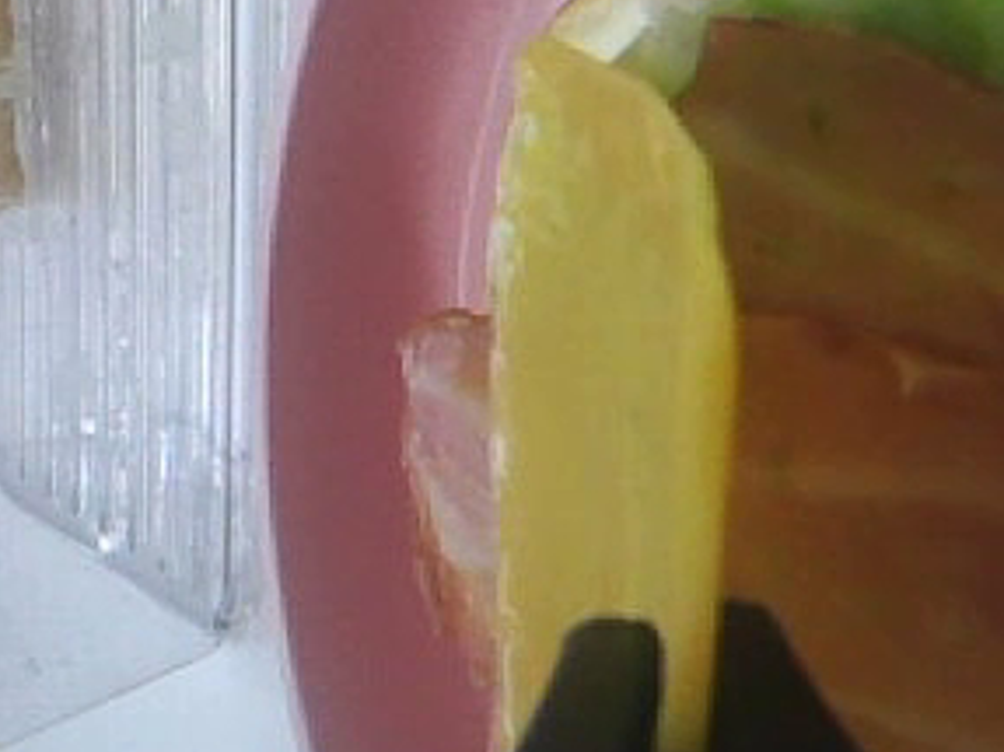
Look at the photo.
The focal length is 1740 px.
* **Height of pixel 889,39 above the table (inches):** 1.2
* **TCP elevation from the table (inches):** 2.7
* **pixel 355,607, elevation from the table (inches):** 1.2
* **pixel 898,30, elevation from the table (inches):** 1.2
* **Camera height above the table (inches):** 5.8
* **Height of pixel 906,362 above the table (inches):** 1.5
